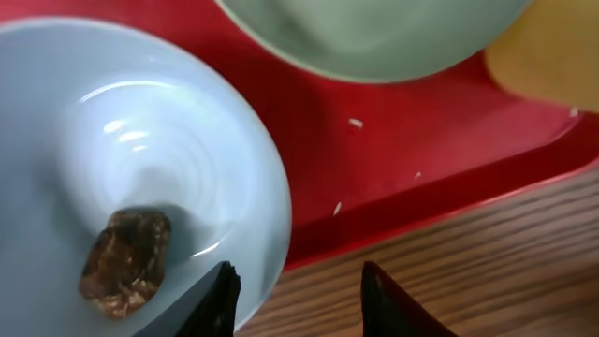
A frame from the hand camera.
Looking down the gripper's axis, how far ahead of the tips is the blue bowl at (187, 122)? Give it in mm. 52 mm
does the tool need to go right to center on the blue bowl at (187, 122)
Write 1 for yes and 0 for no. 0
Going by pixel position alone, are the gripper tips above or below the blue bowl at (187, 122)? below
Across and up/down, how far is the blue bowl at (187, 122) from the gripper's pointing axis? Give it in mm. left: 47 mm, up: 34 mm
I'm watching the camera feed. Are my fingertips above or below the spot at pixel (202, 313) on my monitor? above
